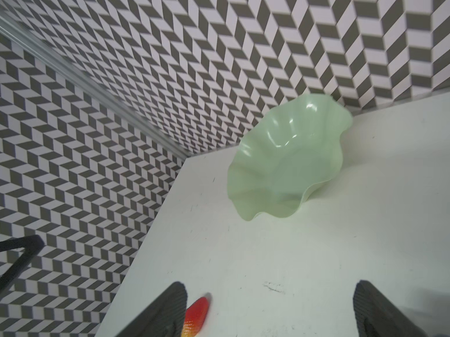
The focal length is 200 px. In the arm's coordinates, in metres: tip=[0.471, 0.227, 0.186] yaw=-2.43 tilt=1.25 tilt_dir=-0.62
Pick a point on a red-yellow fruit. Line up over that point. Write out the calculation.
Red-yellow fruit: pixel (194, 316)
Spot straight below the gripper: (353, 325)
Gap right in the image: about -0.227 m
Gap up in the image: about 0.020 m
Image right, in the arm's axes = (cos(yaw), sin(yaw)) = (cos(-2.43), sin(-2.43)) = (-0.757, -0.653)
Image up, in the arm's axes = (-sin(yaw), cos(yaw)) = (0.653, -0.757)
Move = gap right * image right + gap up * image up = -0.227 * (-0.757, -0.653) + 0.020 * (0.653, -0.757) = (0.185, 0.133) m
New position = tip + move = (0.471, 0.227) + (0.185, 0.133) = (0.656, 0.360) m
Distance to move = sqrt(0.185^2 + 0.133^2) = 0.228 m
Lined up before moving (within 0.02 m)? 0.228 >= 0.02, so no
